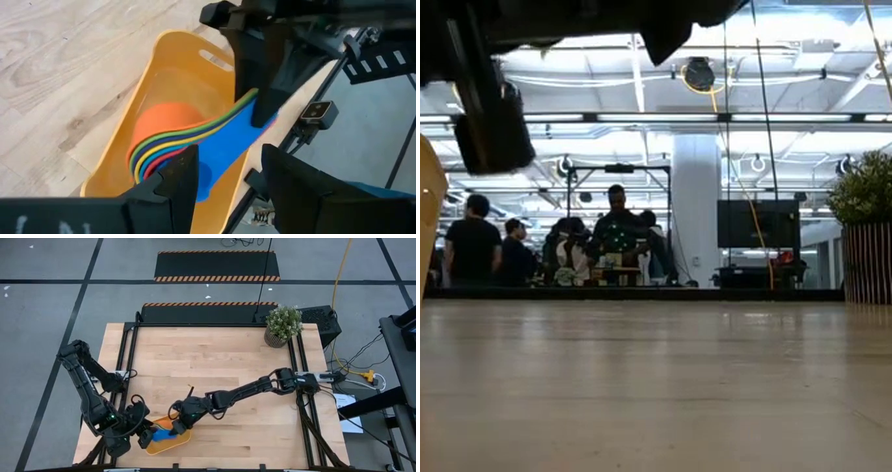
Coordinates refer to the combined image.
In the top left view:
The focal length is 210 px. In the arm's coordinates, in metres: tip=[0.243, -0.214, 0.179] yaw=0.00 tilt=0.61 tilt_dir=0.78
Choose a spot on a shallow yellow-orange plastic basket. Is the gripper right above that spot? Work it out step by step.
Shallow yellow-orange plastic basket: pixel (159, 71)
Where the gripper would land: (154, 141)
Offset right in the image: about 0.005 m
Offset up in the image: about 0.094 m
Image right, in the arm's axes = (cos(yaw), sin(yaw)) = (cos(0.00), sin(0.00)) = (1.000, 0.000)
Image up, in the arm's axes = (-sin(yaw), cos(yaw)) = (0.000, 1.000)
Move = offset right * image right + offset up * image up = 0.005 * (1.000, 0.000) + 0.094 * (0.000, 1.000) = (0.005, 0.094) m
Goal = tip + move = (0.243, -0.214) + (0.005, 0.094) = (0.248, -0.120) m
Distance to move = sqrt(0.005^2 + 0.094^2) = 0.094 m
Lined up (within 0.02 m)? 0.094 >= 0.02, so no
